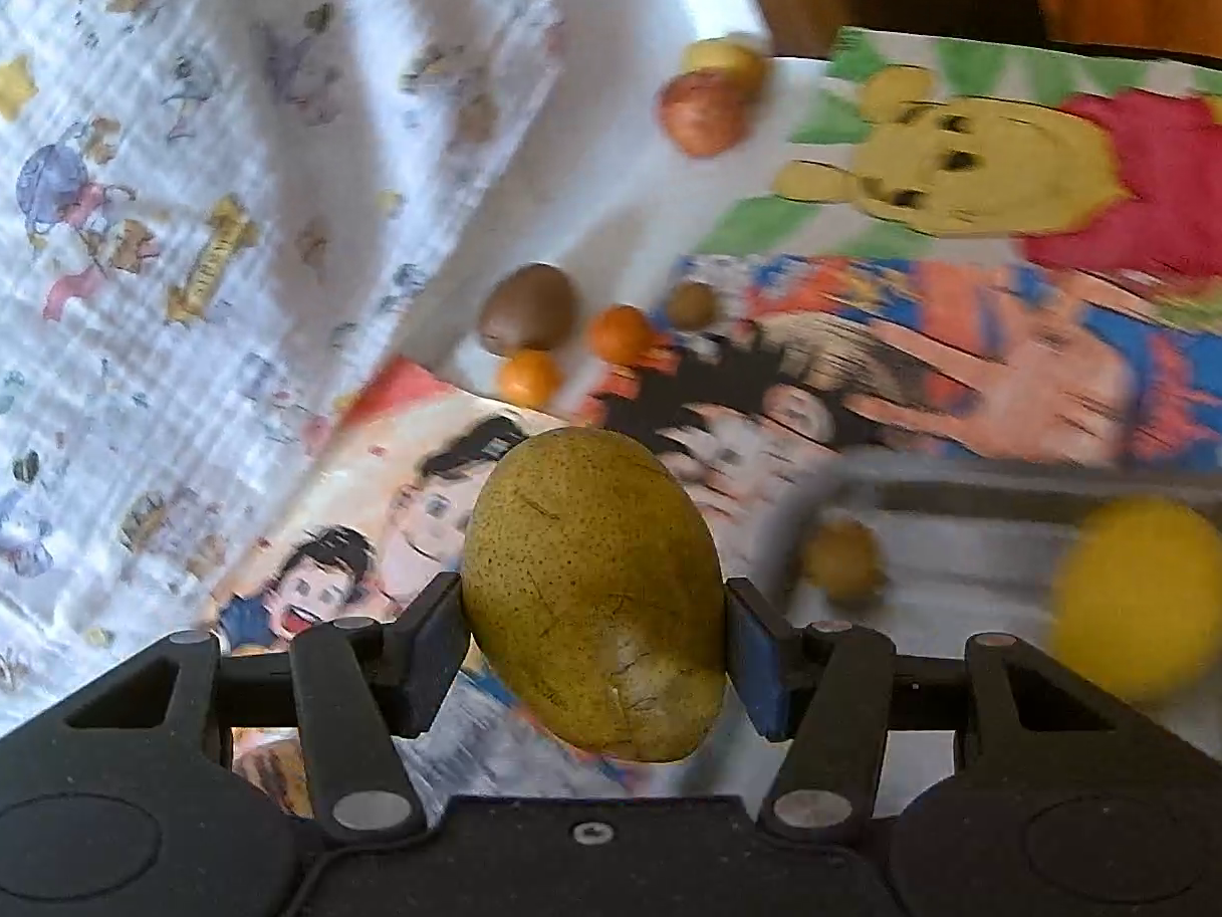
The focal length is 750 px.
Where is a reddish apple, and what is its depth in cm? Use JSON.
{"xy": [702, 113], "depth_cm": 47.4}
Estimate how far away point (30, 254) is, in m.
0.28
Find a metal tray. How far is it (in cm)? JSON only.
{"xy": [1028, 495], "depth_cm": 23.0}
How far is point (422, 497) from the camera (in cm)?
40.5
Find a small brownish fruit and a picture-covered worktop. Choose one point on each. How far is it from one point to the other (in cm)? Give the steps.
Small brownish fruit: pixel (842, 560), depth ≈ 24.3 cm
Picture-covered worktop: pixel (1038, 365), depth ≈ 25.8 cm
Difference across the image ≈ 11.4 cm
Depth difference = 25.8 − 24.3 = 1.5 cm
Total distance = √(difference across the image² + depth difference²) = √(11.4² + 1.5²) = 11.5 cm
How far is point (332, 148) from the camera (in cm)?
38.4
